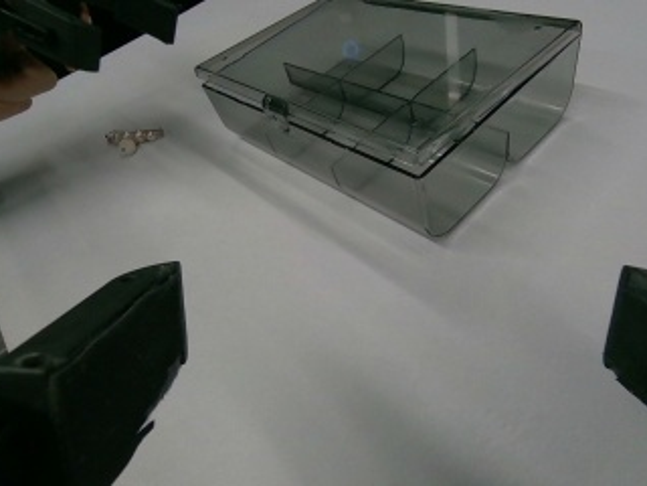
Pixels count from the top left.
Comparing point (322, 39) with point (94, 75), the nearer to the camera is point (322, 39).
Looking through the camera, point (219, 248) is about 0.248 m away.
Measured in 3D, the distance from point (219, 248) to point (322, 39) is 0.178 m.
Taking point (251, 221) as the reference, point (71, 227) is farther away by 0.052 m.
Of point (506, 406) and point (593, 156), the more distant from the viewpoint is point (593, 156).
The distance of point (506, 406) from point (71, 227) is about 0.289 m.
